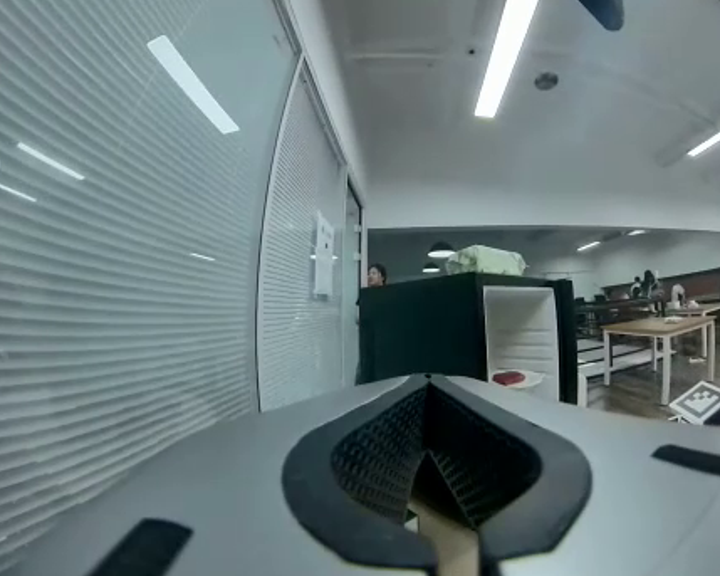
Q1. Could you tell me how far apart the fridge seen at (x=425, y=329) and the red plate seen at (x=514, y=378) really are?
1. 0.17 m
2. 0.32 m
A1. 2

Q2. Find the depth of the point at (x=381, y=113).
1. 1.77 m
2. 2.73 m
3. 1.14 m
4. 4.21 m
A2. 2

Q3. how far between the point at (x=381, y=113) and the point at (x=262, y=120)
1. 0.97 m
2. 2.50 m
3. 1.56 m
4. 0.61 m
A3. 2

Q4. How far away from the viewer does the point at (x=420, y=204) sit?
1. 2.95 m
2. 6.05 m
3. 12.38 m
A4. 1

Q5. What's the straight distance from the point at (x=430, y=39) over to the point at (x=430, y=247)?
1. 9.90 m
2. 2.64 m
3. 19.15 m
4. 5.11 m
A5. 2

Q6. In terms of distance from the camera, does the fridge seen at (x=425, y=329) exceed the red plate seen at (x=514, y=378)?
1. Yes
2. No
A6. 2

